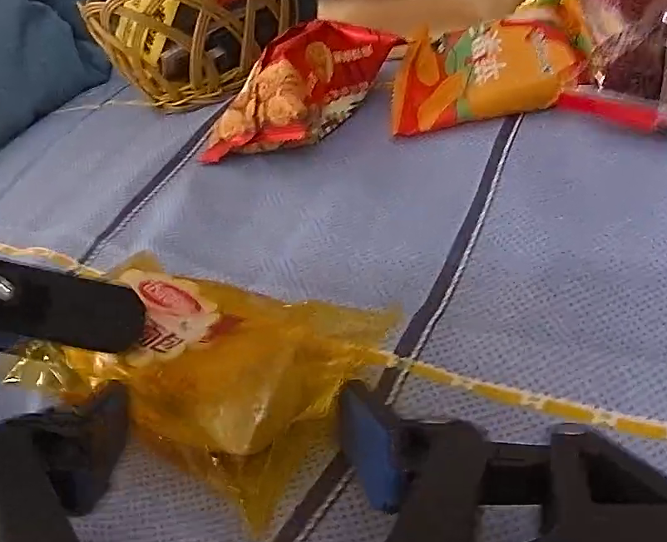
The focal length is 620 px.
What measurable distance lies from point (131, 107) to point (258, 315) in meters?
0.32

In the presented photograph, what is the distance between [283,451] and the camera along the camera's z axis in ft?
0.49

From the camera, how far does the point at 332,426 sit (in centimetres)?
15.7

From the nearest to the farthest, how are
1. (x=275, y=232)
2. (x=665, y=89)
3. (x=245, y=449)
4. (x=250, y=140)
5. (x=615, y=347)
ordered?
(x=245, y=449) < (x=615, y=347) < (x=665, y=89) < (x=275, y=232) < (x=250, y=140)

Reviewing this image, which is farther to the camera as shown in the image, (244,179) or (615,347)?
(244,179)

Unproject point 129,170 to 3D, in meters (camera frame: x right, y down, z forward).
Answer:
(-0.115, -0.057, 0.334)

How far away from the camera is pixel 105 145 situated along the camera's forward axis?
377 millimetres

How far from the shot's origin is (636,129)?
218 millimetres

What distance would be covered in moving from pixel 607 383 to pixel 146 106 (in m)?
0.35

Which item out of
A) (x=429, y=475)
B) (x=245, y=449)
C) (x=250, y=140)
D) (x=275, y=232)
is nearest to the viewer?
(x=429, y=475)

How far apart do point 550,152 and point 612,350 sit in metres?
0.10

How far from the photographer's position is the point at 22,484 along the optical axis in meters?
0.07

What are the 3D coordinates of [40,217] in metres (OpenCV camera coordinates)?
(-0.168, -0.030, 0.329)

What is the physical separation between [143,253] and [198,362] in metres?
0.13

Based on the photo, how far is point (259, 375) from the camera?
0.464ft

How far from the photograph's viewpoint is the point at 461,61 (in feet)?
0.87

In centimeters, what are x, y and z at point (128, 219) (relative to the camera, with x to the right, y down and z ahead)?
(-9.9, -2.5, 28.9)

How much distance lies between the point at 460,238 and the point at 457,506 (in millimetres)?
148

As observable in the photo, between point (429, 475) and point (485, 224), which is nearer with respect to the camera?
point (429, 475)

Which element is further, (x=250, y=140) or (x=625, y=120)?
(x=250, y=140)

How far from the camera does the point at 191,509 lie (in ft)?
0.52

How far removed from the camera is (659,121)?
0.20m

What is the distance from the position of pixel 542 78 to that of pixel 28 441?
0.741 feet
